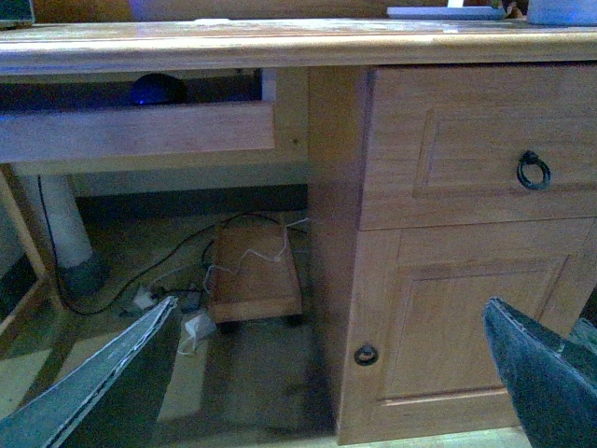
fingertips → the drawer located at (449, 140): 373 millimeters
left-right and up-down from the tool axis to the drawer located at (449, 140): right by 159 millimeters, down by 53 millimeters
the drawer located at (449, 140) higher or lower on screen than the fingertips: higher
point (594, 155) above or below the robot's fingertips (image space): above
